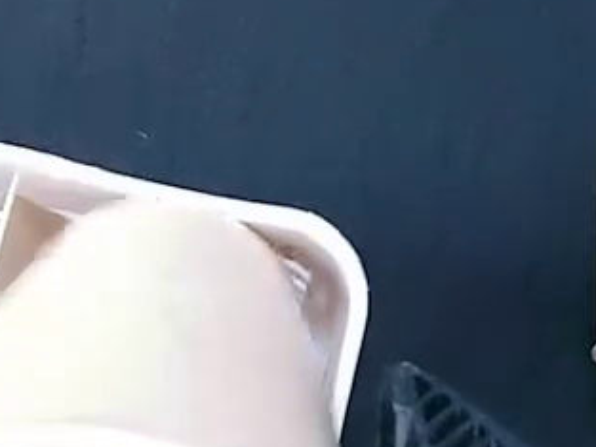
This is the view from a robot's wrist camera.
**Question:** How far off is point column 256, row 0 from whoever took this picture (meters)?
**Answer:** 0.340 meters.

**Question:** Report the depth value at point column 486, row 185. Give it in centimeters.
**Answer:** 32.7 centimeters.

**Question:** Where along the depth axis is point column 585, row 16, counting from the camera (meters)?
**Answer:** 0.339 meters.

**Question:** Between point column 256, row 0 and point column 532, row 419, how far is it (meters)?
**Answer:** 0.190 meters.

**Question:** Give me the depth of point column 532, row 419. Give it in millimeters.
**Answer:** 309 millimeters.

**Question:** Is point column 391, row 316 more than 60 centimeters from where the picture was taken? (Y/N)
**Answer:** N.

